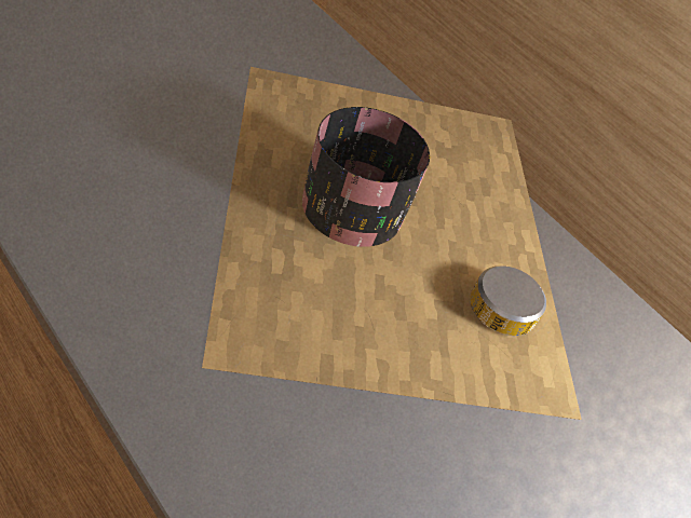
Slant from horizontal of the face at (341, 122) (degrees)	90°
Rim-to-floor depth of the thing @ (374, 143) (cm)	11 cm
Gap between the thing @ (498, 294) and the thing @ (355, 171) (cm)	12 cm
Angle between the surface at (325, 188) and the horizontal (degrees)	89°
